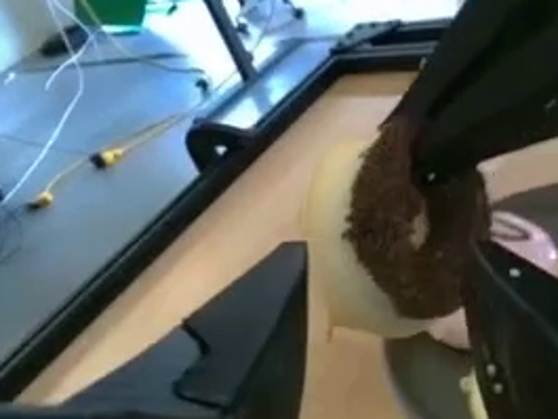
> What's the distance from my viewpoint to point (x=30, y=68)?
540.2 centimeters
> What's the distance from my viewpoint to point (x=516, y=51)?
14.6 centimeters
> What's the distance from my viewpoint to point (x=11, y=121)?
453.2 centimeters
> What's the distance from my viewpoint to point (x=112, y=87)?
432.9 centimeters
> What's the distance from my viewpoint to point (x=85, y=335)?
52.7 centimeters
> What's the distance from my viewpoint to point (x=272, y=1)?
418.5 centimeters
